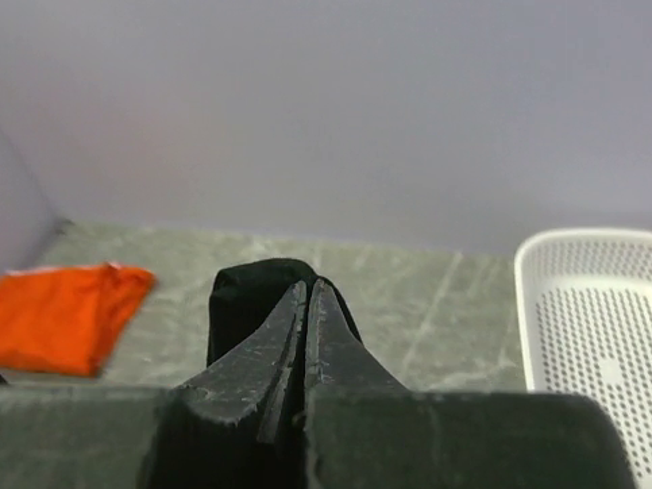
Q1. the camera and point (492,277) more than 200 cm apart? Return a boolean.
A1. False

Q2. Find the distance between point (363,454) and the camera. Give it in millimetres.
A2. Approximately 32 mm

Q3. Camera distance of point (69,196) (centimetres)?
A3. Approximately 105.6 cm

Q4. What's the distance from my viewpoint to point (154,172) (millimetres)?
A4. Approximately 937 mm

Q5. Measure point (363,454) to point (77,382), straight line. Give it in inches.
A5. Approximately 35.4 in

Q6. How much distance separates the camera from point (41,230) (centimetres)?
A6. Approximately 108.4 cm

